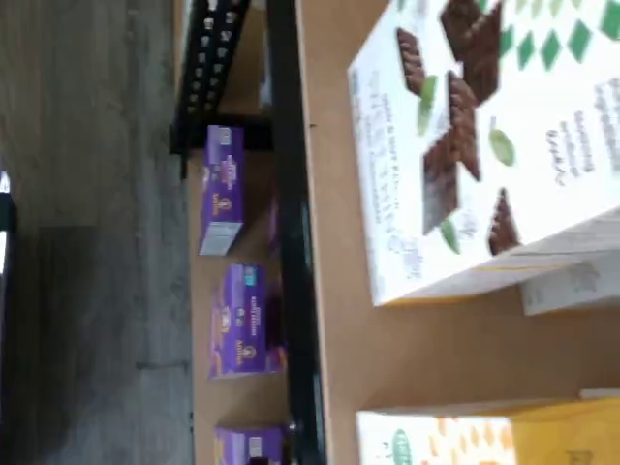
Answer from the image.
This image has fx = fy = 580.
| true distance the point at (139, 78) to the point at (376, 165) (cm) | 91.5 |
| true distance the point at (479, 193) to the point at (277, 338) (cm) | 69.5 |
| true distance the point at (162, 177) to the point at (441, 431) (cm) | 93.1 |
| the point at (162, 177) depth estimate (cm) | 106.2 |
